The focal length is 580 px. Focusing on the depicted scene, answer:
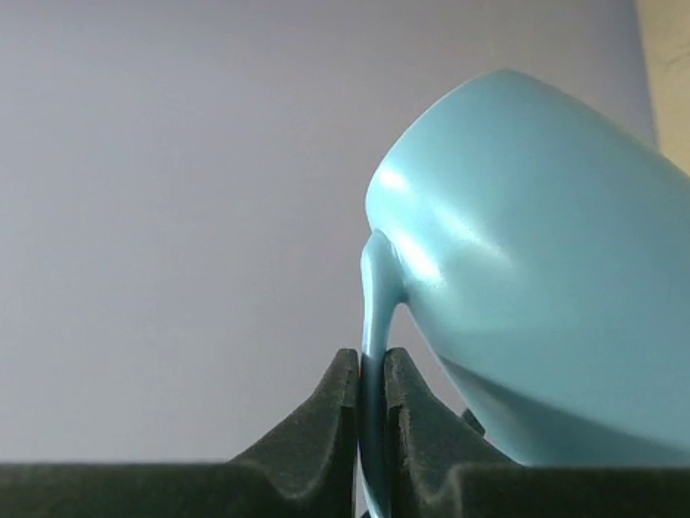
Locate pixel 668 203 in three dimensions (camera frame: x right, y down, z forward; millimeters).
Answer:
(67, -11, 116)

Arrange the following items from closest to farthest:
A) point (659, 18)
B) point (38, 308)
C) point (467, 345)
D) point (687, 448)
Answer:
point (687, 448)
point (467, 345)
point (659, 18)
point (38, 308)

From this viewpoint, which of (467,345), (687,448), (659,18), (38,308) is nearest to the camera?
(687,448)

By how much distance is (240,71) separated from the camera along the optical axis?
0.524 m

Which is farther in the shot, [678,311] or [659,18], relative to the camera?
[659,18]

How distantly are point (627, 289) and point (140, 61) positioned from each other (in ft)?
1.643

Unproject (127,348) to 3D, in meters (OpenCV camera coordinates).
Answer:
(-0.194, 0.080, 0.520)

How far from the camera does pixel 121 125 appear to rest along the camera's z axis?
51.8cm

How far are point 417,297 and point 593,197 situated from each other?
0.155 ft

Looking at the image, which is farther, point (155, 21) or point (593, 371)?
point (155, 21)

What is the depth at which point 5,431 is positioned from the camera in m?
0.521

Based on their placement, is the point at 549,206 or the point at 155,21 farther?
the point at 155,21

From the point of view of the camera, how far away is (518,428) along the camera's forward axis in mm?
125

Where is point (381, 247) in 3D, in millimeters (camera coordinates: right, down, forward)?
(10, -3, 150)

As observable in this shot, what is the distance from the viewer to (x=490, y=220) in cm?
12.5

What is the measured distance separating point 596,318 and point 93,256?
0.487m

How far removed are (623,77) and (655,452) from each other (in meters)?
0.524

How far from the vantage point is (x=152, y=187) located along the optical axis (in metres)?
0.520

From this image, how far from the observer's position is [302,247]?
1.747 feet

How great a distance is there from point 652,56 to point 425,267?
0.474 m

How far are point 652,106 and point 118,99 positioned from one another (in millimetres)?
473

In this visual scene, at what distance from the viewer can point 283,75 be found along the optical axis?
52.7 cm

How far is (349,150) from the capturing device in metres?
0.532
